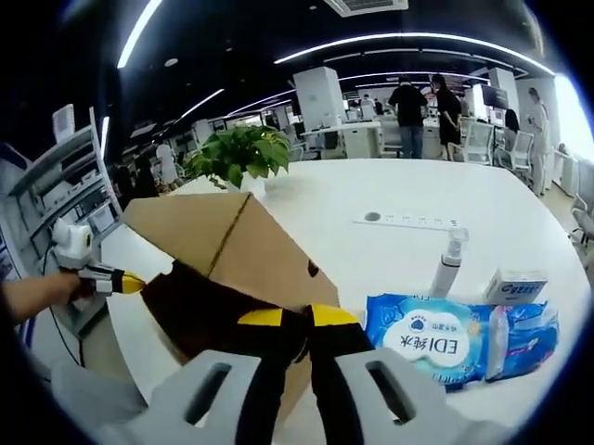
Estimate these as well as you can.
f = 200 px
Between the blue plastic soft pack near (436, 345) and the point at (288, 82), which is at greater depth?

The point at (288, 82).

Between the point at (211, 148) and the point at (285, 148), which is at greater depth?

The point at (285, 148).

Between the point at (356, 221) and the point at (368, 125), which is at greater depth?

The point at (368, 125).

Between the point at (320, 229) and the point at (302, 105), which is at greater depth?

The point at (302, 105).

